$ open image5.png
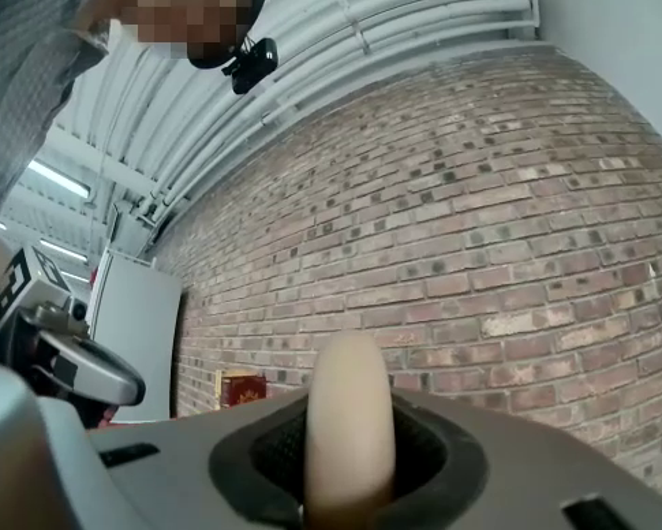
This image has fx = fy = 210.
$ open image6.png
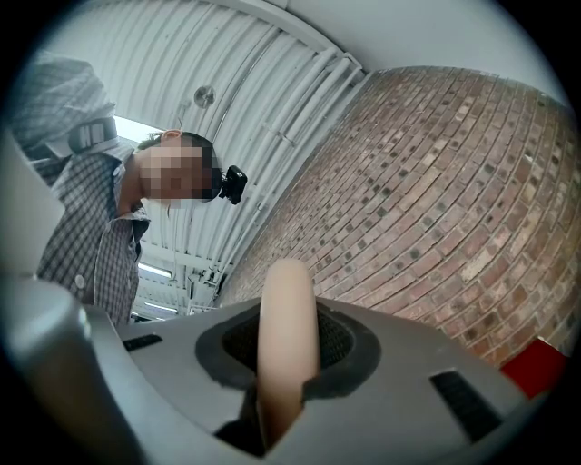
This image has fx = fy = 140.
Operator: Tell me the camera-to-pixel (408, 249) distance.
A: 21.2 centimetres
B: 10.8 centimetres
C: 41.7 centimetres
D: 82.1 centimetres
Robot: C
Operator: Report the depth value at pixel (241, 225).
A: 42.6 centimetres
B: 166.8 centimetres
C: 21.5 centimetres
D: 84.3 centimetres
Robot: B
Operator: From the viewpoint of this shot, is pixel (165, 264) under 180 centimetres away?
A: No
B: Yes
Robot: A
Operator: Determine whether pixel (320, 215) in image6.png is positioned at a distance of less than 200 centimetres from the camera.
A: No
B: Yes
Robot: B
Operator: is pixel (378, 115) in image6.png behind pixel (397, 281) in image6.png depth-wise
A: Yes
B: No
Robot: A
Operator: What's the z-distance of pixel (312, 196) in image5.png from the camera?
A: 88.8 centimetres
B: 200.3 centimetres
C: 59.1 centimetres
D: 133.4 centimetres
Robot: A
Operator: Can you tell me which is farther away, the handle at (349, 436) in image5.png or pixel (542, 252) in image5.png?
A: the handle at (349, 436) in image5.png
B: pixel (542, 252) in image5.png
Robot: B
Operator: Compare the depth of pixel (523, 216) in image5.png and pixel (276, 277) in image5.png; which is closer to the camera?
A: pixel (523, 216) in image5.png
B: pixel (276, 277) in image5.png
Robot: A
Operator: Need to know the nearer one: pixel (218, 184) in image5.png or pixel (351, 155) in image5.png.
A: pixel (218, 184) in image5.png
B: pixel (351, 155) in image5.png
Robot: B
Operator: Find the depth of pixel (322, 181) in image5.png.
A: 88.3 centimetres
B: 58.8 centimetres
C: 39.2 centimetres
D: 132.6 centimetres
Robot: A
